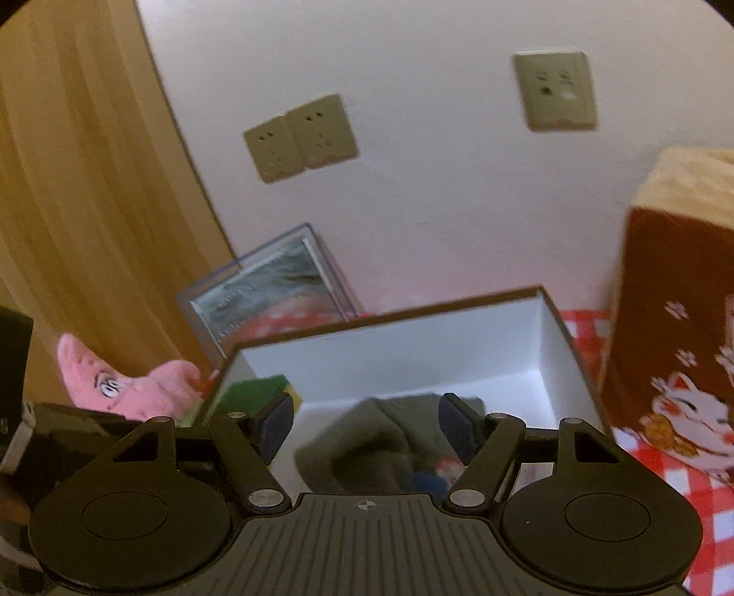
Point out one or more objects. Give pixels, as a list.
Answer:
- sponge (257,390)
- cloth (367,449)

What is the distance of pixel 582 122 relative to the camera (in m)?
0.271

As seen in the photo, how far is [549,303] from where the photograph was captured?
264mm

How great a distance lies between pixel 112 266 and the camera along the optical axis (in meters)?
0.399

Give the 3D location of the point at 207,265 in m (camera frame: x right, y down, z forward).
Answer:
(-0.284, -0.091, 0.558)

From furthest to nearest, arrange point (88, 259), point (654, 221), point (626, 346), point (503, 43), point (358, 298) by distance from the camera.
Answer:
point (358, 298) → point (88, 259) → point (503, 43) → point (626, 346) → point (654, 221)

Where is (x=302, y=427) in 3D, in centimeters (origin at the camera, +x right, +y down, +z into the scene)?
(-7.9, 13.6, 40.1)

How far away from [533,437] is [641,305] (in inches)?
7.14

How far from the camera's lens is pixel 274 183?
48.6cm

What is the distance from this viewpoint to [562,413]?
0.257 meters

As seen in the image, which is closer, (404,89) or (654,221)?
(654,221)

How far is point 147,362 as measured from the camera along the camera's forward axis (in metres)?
0.452

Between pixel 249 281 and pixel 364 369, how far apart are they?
213mm

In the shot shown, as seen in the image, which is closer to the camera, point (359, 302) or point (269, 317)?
point (269, 317)

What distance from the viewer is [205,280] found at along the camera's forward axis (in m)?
0.443

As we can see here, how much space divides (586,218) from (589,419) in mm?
266

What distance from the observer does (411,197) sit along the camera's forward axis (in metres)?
0.421

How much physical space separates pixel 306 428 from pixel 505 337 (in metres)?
0.252
